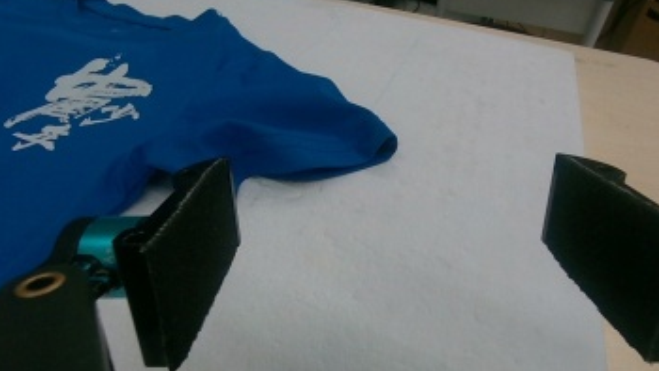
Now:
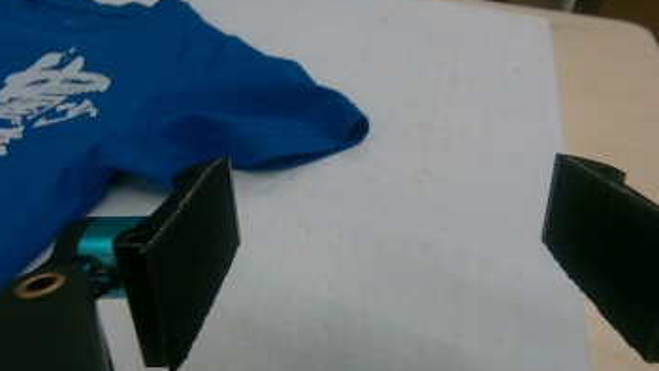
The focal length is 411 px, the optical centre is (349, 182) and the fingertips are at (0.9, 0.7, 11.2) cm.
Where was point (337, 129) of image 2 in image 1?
[366, 146]
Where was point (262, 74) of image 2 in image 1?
[295, 88]
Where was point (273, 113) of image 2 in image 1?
[306, 127]
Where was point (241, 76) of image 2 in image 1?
[276, 89]
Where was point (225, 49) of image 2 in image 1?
[260, 64]
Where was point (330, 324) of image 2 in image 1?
[354, 332]
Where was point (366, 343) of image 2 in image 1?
[388, 353]
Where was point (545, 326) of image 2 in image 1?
[564, 350]
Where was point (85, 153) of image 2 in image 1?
[130, 153]
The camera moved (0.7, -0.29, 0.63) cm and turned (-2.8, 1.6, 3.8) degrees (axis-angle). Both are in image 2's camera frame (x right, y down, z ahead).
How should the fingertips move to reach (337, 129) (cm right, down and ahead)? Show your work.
Match in image 1: (366, 146)
Lens distortion: small
Without the rotation = (366, 146) rotated by (2.8, -1.6, -3.8) degrees = (351, 125)
Disparity in x = 351 − 337 = 14 px
Pixels from centre = 351 − 349 = 2 px
Depth = (focal length × move right − pixels from centre × move ahead) ÷ disparity = (411 × 0.7 − 2 × 0.63) ÷ 14 = (287.7 − 1.26) ÷ 14 = 286.44 ÷ 14 = 20.5 cm
Right of the camera = (x − centre x) × depth ÷ focal length = (337 − 349) × 20.5 ÷ 411 = -0.6 cm
Down from the camera = (y − centre y) × depth ÷ focal length = (129 − 182) × 20.5 ÷ 411 = -2.6 cm
Offset = (right, down, depth) − fingertips = (-0.6, -2.6, 20.5) − (0.9, 0.7, 11.2) = (-1.5, -3.3, 9.3) cm
Would the fingertips close on that exact spot? no
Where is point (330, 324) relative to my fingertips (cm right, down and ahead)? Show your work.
Match in image 1: (354, 332)
Lens distortion: small
Without the rotation = (354, 332) rotated by (2.8, -1.6, -3.8) degrees = (352, 309)
Disparity in x = 352 − 330 = 22 px
Pixels from centre = 352 − 349 = 3 px
Depth = (focal length × move right − pixels from centre × move ahead) ÷ disparity = (411 × 0.7 − 3 × 0.63) ÷ 22 = (287.7 − 1.89) ÷ 22 = 285.81 ÷ 22 = 13.0 cm
Right of the camera = (x − centre x) × depth ÷ focal length = (330 − 349) × 13.0 ÷ 411 = -0.6 cm
Down from the camera = (y − centre y) × depth ÷ focal length = (324 − 182) × 13.0 ÷ 411 = 4.5 cm
Offset = (right, down, depth) − fingertips = (-0.6, 4.5, 13.0) − (0.9, 0.7, 11.2) = (-1.5, 3.8, 1.8) cm
Would the fingertips close on that exact spot? no
